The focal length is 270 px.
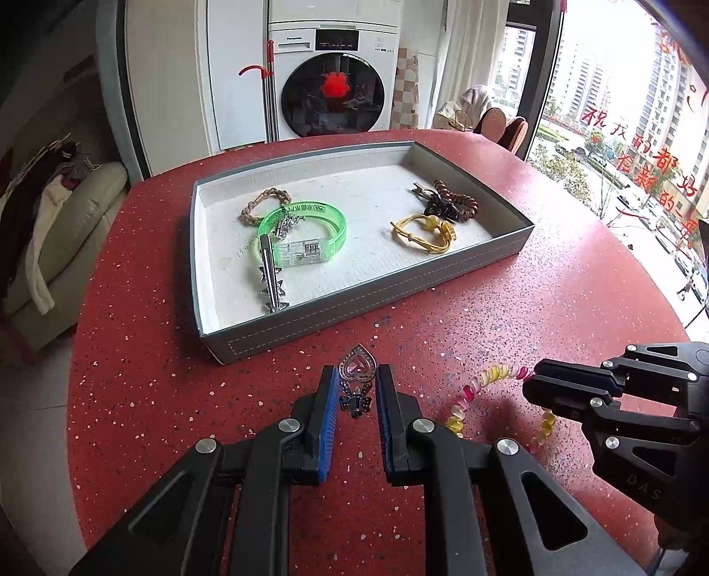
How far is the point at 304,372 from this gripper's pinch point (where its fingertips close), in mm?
43

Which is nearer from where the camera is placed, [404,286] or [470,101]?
[404,286]

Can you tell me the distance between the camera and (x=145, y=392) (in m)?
0.138

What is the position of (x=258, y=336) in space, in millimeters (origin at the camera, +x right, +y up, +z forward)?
(-57, -19, 148)

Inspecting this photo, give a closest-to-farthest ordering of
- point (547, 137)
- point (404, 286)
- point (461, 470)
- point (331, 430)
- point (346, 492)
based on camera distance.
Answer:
1. point (461, 470)
2. point (331, 430)
3. point (346, 492)
4. point (404, 286)
5. point (547, 137)

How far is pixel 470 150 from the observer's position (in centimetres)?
43.4

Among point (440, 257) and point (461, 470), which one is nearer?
point (461, 470)

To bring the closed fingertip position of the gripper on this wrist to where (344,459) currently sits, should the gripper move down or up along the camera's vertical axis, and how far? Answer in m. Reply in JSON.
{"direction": "down", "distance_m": 0.048}

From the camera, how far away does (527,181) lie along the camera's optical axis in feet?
1.239

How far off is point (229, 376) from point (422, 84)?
1655 millimetres

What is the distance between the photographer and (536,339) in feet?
0.592

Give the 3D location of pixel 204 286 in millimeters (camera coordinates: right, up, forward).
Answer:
(-108, 11, 172)

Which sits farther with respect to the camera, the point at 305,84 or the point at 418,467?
the point at 305,84

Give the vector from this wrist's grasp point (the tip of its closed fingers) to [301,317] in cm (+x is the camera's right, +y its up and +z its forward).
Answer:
(-3.1, 2.7, 2.3)

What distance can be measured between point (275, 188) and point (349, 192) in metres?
0.081

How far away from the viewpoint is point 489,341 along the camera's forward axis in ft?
0.584

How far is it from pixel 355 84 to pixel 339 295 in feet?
4.232

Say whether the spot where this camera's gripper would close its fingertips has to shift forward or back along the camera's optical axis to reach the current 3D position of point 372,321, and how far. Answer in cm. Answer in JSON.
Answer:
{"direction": "forward", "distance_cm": 5.4}

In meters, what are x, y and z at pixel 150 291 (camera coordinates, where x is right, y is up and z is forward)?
(-0.182, 0.010, 0.191)

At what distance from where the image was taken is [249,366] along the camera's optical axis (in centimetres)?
15.8

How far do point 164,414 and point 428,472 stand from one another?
0.524 ft

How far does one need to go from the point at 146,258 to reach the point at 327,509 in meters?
0.273

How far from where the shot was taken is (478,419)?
14.3cm

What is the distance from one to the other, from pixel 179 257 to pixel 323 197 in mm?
158

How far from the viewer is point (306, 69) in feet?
2.770

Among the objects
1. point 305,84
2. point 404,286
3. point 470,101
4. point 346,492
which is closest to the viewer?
point 346,492

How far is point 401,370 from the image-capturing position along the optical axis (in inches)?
6.41
